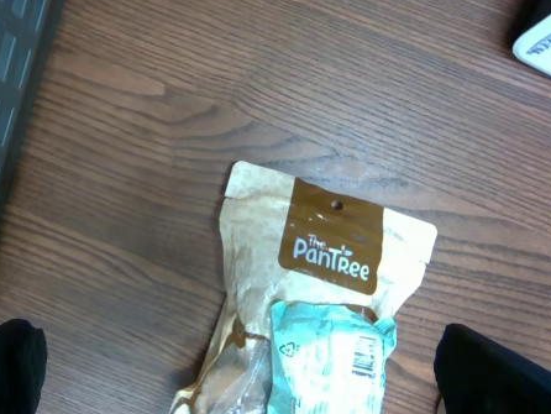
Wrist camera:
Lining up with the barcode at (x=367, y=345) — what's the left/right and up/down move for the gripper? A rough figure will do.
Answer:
The offset is 81 mm right and 109 mm down.
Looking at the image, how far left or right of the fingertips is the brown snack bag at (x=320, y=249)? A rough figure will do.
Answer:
Around 57 mm right.
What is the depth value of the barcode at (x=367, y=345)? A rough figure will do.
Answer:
Looks like 238 mm.
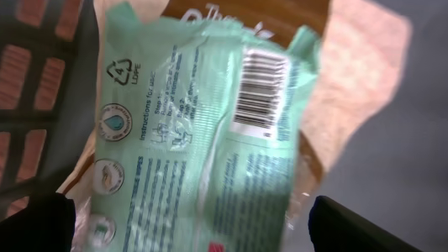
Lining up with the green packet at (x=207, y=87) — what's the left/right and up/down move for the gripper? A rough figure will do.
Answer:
The offset is 8 mm right and 39 mm up.
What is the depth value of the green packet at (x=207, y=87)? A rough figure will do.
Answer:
Looks like 94 mm.
